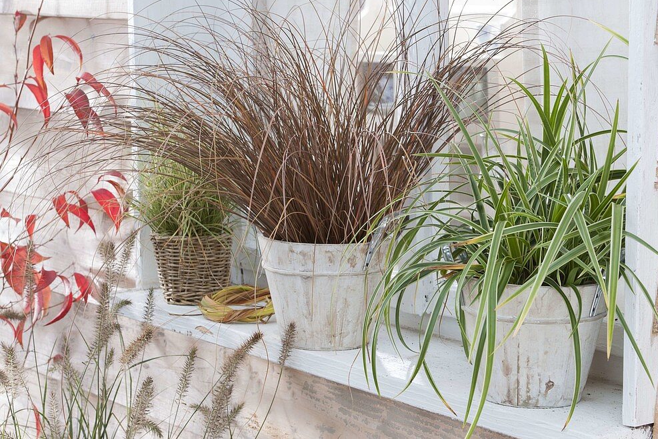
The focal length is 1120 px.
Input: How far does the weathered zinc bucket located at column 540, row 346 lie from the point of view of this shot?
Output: Roughly 137.0 cm from the viewpoint.
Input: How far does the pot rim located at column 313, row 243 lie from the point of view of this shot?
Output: Roughly 156.4 cm from the viewpoint.
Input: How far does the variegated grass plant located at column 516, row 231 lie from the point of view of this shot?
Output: Roughly 130.2 cm from the viewpoint.
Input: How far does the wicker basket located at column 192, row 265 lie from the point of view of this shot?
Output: Roughly 184.6 cm from the viewpoint.
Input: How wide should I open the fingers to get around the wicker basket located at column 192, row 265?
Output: Just about 12.3 cm.
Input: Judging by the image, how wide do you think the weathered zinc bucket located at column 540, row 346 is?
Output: It's about 18.2 cm across.
